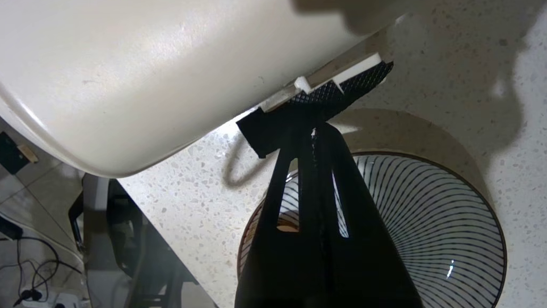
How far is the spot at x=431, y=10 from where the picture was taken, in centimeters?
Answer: 21.1cm
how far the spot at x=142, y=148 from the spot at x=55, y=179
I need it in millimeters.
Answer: 1351mm
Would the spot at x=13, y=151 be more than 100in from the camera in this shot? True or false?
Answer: false
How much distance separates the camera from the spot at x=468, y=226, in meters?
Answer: 0.232m
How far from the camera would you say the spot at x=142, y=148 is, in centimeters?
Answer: 8.4cm
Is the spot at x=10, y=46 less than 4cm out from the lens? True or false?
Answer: false
